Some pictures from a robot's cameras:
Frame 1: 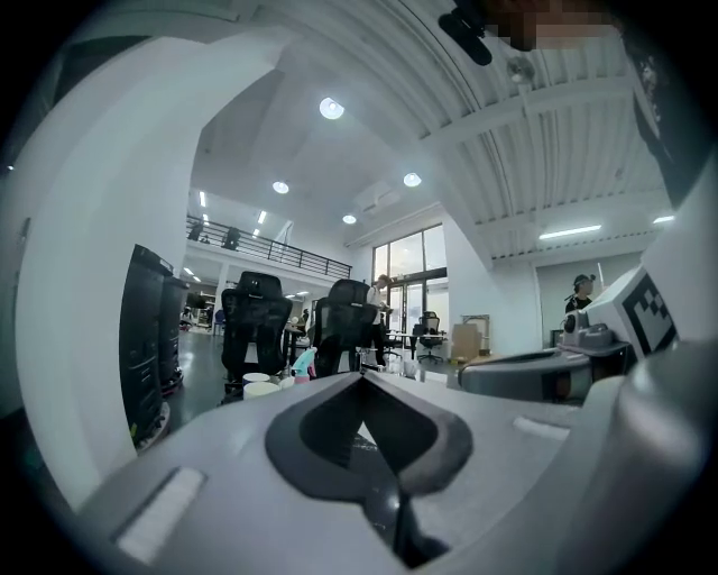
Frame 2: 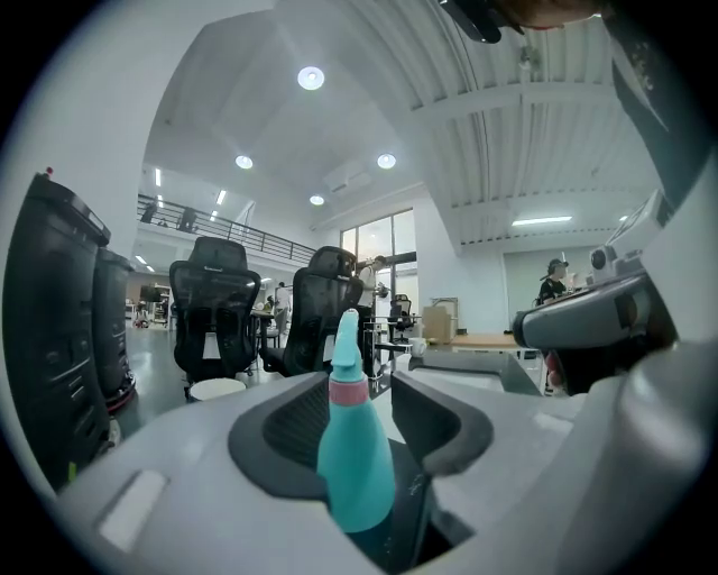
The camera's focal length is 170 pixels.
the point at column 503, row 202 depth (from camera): 2.16 m
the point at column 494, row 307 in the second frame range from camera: 3.61 m
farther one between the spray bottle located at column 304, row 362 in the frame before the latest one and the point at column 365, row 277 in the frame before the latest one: the point at column 365, row 277 in the frame before the latest one
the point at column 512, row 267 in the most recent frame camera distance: 3.40 m
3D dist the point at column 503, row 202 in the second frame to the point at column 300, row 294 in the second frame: 3.33 m
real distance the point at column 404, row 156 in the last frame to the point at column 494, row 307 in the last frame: 4.64 m
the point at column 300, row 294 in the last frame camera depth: 0.85 m
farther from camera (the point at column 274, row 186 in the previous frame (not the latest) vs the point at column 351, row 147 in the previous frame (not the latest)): the point at column 274, row 186 in the previous frame (not the latest)
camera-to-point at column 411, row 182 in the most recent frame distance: 4.63 m
